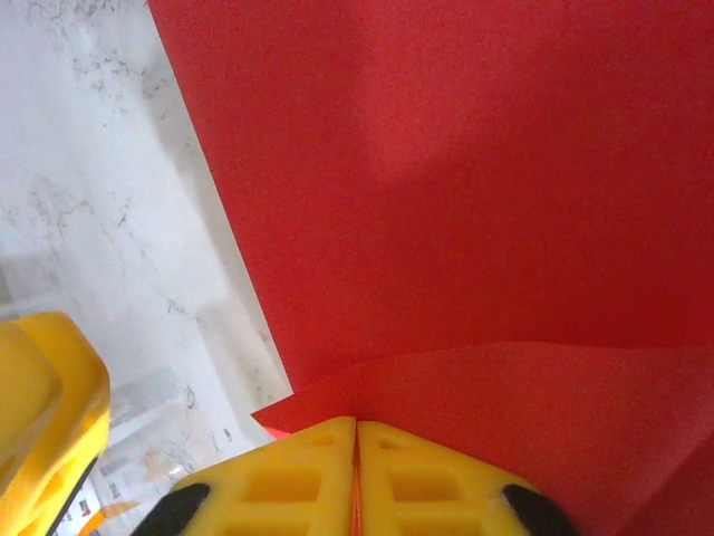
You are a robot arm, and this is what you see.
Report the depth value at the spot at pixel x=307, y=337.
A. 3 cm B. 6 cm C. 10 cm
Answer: C
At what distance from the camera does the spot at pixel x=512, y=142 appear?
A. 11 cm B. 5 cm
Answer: B
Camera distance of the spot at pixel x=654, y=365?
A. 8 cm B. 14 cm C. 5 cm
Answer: C
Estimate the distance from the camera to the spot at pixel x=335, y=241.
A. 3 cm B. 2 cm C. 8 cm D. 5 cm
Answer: C
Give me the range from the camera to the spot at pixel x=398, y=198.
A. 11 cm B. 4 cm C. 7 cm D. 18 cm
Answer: C
